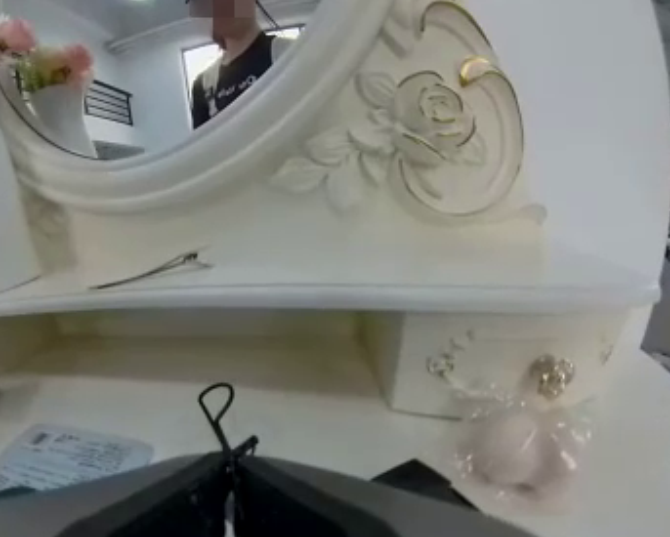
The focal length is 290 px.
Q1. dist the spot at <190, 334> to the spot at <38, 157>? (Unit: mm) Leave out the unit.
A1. 253

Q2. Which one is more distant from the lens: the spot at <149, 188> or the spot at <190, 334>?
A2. spot at <190, 334>

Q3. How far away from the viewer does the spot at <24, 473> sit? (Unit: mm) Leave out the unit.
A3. 82

